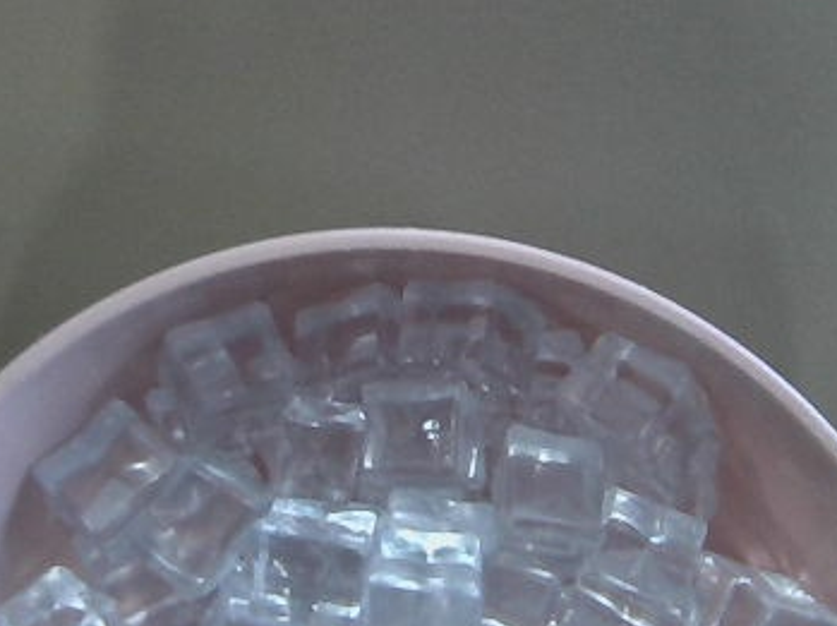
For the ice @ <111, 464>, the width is 0.03 m.
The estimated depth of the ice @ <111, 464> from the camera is 0.24 m.
